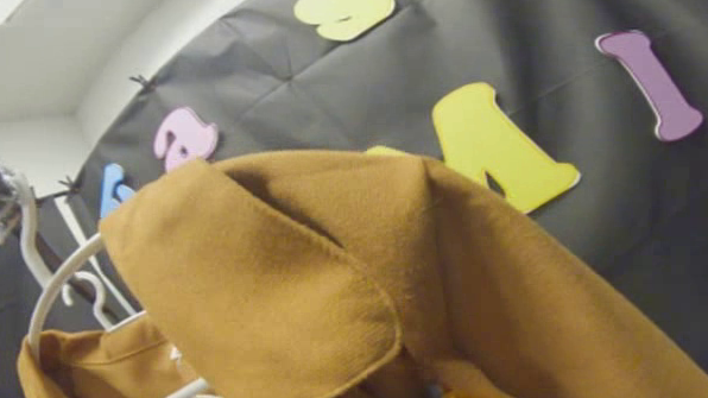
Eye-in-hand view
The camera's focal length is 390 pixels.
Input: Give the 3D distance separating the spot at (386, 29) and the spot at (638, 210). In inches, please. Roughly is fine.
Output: 27in
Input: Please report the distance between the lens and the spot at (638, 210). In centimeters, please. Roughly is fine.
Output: 64cm
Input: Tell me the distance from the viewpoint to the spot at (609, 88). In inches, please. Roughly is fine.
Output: 25in
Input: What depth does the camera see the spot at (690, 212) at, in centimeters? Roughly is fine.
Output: 59cm
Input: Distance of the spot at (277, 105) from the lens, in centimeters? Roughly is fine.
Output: 95cm
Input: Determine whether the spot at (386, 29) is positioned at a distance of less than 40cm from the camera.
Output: no
